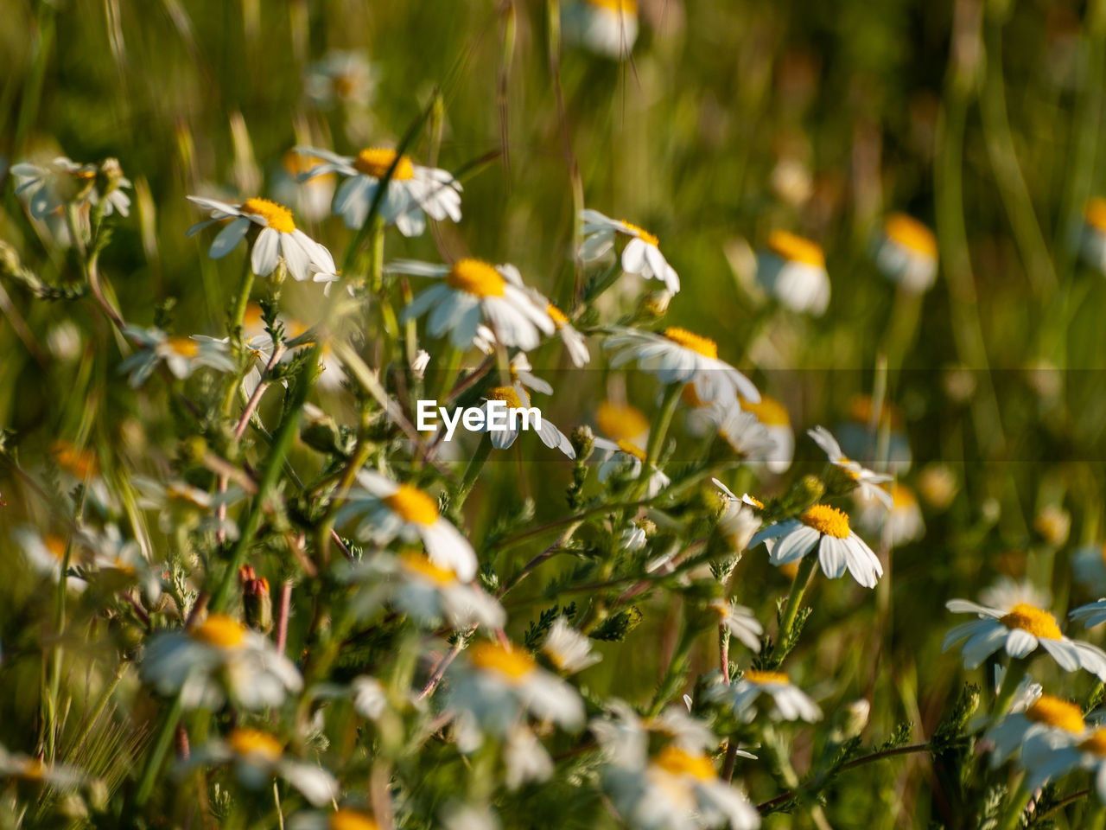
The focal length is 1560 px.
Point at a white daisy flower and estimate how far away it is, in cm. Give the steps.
Pixel: (421, 592)
Edges: (346, 572), (505, 615)
Apparent span = √((505 - 346)² + (615 - 572)²) = 165 px
True span ≈ 2.6 cm
Depth = focal length × true span / apparent span = 1560 × 2.6 / 165 = 24.6 cm
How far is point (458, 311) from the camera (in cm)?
28.2
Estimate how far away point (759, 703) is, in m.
0.291
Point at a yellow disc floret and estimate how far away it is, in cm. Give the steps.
Pixel: (502, 660)
Edges: (469, 651), (534, 668)
Apparent span = √((534 - 469)² + (668 - 651)²) = 67 px
True span ≈ 1.1 cm
Depth = focal length × true span / apparent span = 1560 × 1.1 / 67 = 25.6 cm
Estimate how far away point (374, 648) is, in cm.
29.5
